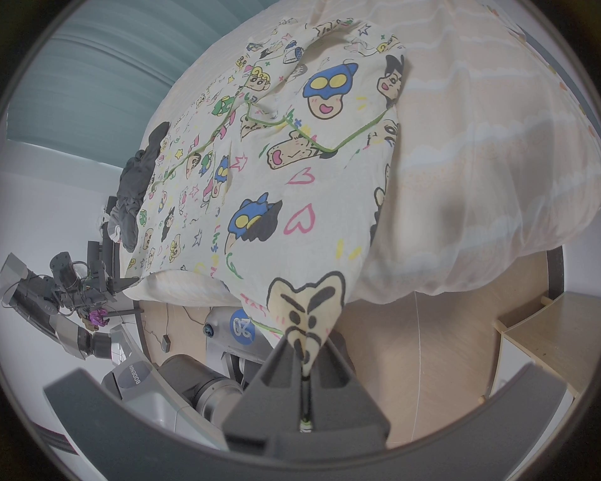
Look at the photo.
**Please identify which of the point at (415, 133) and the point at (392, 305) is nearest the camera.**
The point at (415, 133).

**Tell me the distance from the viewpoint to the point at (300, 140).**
11.9 cm.

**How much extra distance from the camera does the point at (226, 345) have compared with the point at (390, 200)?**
29.9 cm.

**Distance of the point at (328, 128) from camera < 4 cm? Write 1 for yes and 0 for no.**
0

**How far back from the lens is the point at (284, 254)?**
8.5 cm.

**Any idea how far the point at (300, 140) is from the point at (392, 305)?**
57.5 cm.

